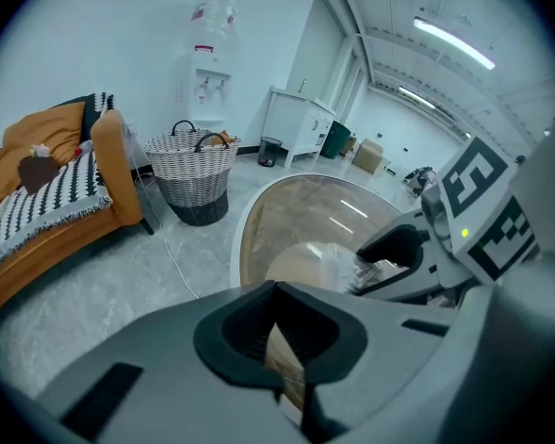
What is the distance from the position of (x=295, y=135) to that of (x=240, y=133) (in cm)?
56.8

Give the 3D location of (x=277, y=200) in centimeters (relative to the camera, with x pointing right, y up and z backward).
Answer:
(0.0, 4.8, -31.1)

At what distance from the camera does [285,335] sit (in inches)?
3.66

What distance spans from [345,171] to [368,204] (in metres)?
2.140

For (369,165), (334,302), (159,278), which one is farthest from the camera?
(369,165)

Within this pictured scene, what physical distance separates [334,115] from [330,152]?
856 millimetres

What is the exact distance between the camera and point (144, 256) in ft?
1.583

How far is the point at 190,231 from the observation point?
0.654 meters

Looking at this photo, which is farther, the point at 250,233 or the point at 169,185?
the point at 169,185

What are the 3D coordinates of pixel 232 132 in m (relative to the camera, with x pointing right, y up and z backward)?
(-0.441, 0.873, -1.200)

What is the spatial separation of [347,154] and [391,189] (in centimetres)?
135.5

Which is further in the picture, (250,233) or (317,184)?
(317,184)

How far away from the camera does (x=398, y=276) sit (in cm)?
11.6

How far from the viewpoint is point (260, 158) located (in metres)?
1.417

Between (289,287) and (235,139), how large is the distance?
788mm

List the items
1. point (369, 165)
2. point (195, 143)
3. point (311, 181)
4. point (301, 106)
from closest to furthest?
1. point (311, 181)
2. point (195, 143)
3. point (301, 106)
4. point (369, 165)

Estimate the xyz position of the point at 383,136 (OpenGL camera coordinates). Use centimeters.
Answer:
(390.7, 308.6, -400.8)

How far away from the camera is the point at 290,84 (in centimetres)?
141.5

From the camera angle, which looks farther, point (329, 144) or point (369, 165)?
point (369, 165)

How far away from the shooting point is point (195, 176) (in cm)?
50.0

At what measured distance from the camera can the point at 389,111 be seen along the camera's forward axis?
11.186 ft

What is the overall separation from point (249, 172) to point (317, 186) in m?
0.999

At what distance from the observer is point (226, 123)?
1.087 meters
